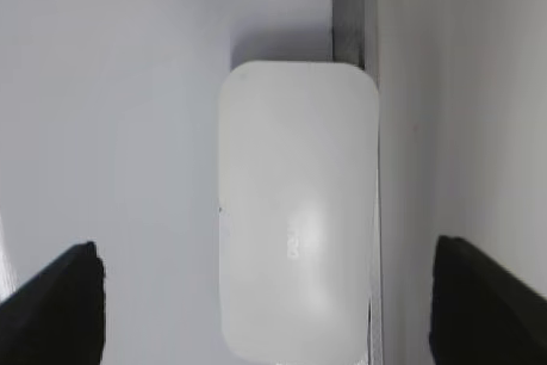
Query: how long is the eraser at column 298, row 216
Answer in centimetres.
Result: 13.2 centimetres
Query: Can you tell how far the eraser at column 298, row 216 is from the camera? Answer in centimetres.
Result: 24.2 centimetres
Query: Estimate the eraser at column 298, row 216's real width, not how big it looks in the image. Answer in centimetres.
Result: 6.5 centimetres
